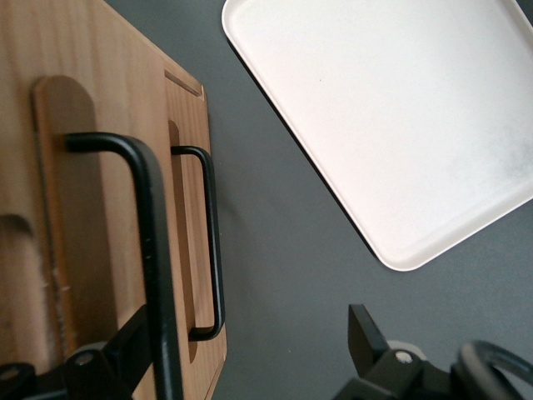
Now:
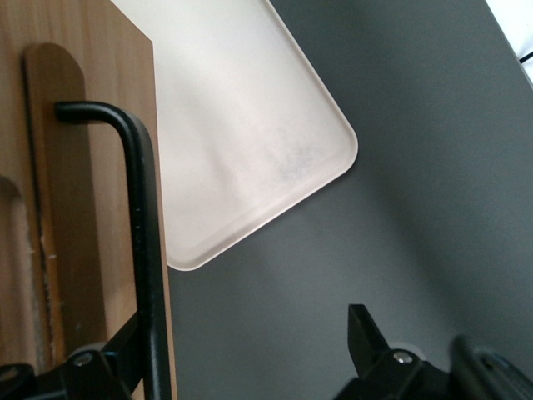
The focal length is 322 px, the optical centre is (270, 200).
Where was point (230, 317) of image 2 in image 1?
[440, 317]
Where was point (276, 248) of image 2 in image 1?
[494, 247]
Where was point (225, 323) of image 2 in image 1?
[435, 324]
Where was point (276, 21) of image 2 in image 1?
[510, 15]
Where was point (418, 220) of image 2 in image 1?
out of view
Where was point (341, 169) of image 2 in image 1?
out of view
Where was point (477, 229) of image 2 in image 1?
out of view
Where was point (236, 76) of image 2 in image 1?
[463, 73]
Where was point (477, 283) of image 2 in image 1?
out of view
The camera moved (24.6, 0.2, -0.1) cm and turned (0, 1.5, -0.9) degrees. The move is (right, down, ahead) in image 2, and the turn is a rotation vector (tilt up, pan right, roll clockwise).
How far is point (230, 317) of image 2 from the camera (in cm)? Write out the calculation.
Match in image 1: (440, 317)
Lens distortion: small
With the camera's turn undone = (440, 317) rotated by (0, -1.5, 0.9) degrees = (428, 318)
Shift in x = 428 - 230 = 198 px
Pixels from centre = 428 - 270 = 158 px
Depth = (focal length * move right - pixels from centre * move ahead) / shift = (322 * 24.6 - 158 * (-0.1)) / 198 = (7921.2 - (-15.8)) / 198 = 7937 / 198 = 40.1 cm
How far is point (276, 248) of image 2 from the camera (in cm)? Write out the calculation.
Match in image 1: (494, 247)
Lens distortion: small
With the camera's turn undone = (494, 247) rotated by (0, -1.5, 0.9) degrees = (481, 250)
Shift in x = 481 - 276 = 205 px
Pixels from centre = 481 - 270 = 211 px
Depth = (focal length * move right - pixels from centre * move ahead) / shift = (322 * 24.6 - 211 * (-0.1)) / 205 = (7921.2 - (-21.1)) / 205 = 7942.3 / 205 = 38.7 cm
